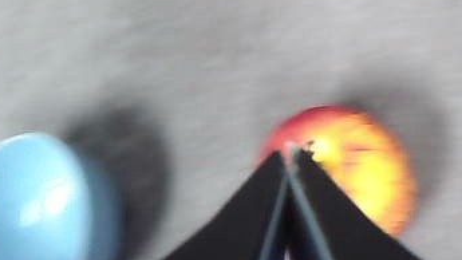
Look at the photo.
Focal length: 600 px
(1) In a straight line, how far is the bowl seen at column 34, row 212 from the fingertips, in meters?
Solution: Looks like 0.36 m.
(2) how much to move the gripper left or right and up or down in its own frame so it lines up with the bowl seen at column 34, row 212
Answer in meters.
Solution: The gripper should go 0.18 m left and 0.19 m down.
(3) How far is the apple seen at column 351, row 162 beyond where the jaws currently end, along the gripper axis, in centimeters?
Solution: That'd be 12 cm.
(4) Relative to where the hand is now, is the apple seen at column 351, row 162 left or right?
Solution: Going by the photo, right.
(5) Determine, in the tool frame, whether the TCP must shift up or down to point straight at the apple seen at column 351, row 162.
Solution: Move the gripper down.
